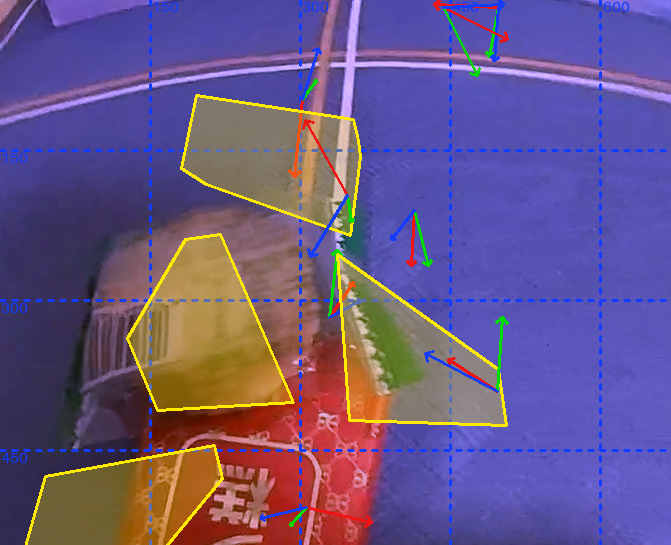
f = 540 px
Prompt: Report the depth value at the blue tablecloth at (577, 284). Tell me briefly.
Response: It's about 0.137 meters away.

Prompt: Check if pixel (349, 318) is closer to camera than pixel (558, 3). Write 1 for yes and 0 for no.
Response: 1

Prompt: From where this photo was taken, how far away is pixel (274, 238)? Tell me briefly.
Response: Looks like 0.124 meters.

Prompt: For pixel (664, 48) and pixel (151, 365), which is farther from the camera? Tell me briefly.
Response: It's pixel (664, 48).

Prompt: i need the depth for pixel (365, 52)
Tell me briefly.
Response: The camera is 0.199 meters from pixel (365, 52).

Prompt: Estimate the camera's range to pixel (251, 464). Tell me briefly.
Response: Roughly 0.109 meters.

